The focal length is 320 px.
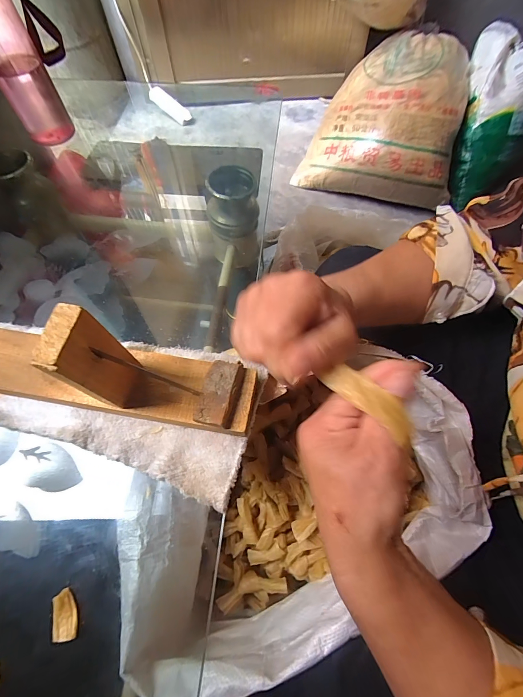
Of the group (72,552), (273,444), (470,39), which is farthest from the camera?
(470,39)

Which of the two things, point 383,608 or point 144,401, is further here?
point 144,401

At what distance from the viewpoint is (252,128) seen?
128.9cm

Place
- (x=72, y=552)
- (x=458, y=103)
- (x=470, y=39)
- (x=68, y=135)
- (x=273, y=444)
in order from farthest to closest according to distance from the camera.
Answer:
(x=470, y=39), (x=458, y=103), (x=68, y=135), (x=273, y=444), (x=72, y=552)

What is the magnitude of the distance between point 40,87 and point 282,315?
521mm

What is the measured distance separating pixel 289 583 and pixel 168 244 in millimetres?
743

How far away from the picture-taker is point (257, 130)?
4.259 ft

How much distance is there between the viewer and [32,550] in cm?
25.0

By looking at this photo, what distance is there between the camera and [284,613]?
1.073 ft

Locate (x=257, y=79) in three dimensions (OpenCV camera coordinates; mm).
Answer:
(-15, -1111, 1322)

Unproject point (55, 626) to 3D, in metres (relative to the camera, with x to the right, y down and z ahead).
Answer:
(-0.144, 0.194, 0.224)

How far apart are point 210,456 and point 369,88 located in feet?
4.20

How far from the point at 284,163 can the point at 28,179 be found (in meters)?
0.95

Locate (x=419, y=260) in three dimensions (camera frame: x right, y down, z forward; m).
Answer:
(0.150, -0.083, 0.303)

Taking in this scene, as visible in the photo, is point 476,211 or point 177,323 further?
point 177,323

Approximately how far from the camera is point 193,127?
1.34 meters

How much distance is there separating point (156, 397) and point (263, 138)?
1.34 meters

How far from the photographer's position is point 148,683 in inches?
10.49

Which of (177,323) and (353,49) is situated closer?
(177,323)

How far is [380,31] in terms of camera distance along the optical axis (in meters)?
1.15

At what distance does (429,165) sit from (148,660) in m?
1.21

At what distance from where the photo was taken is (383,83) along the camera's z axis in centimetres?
103.5

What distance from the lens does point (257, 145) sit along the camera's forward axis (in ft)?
4.20
